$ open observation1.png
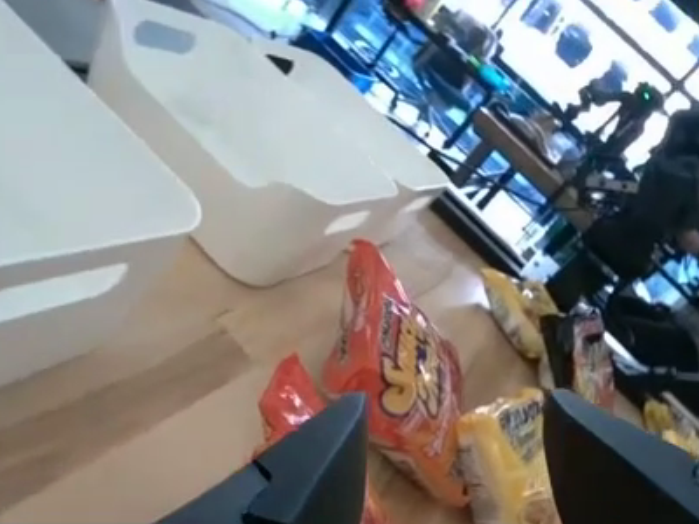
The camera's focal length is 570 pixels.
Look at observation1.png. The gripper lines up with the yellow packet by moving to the right.
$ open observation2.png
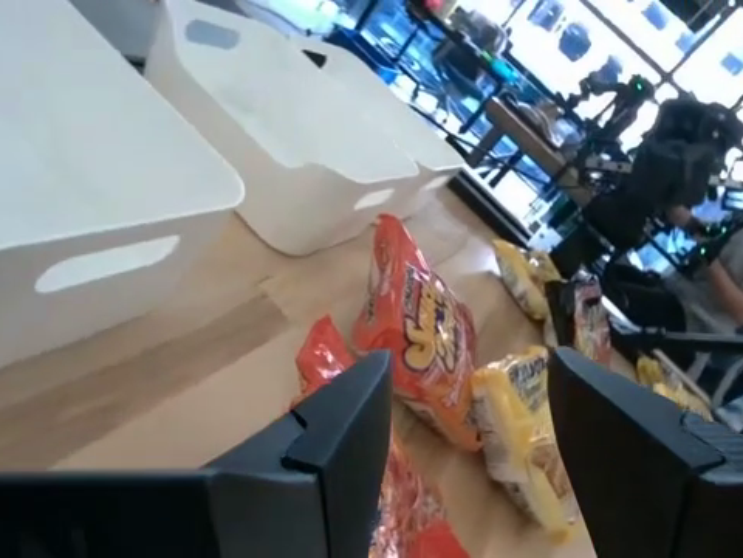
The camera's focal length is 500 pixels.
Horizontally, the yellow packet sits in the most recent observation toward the right.
